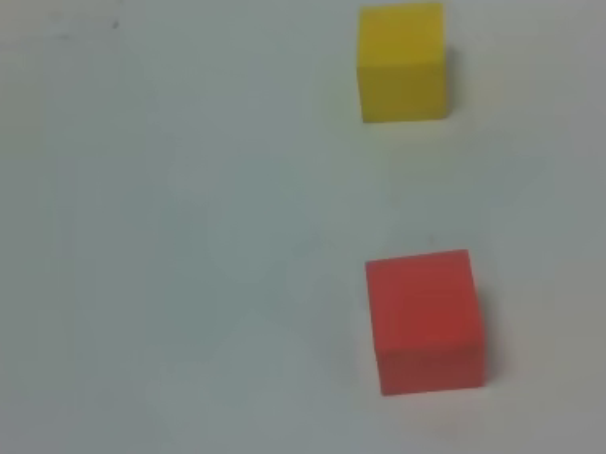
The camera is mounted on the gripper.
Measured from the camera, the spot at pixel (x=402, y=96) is 46.8 centimetres away.
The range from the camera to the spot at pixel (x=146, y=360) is 41.6 centimetres.
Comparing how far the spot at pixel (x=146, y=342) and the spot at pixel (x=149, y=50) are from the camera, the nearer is the spot at pixel (x=146, y=342).
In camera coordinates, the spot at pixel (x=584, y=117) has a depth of 47.4 centimetres.
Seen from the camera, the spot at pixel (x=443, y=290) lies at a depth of 37.3 centimetres.
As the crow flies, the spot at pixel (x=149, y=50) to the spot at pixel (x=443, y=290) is 24.8 centimetres.
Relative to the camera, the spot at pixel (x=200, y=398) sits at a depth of 40.2 centimetres.
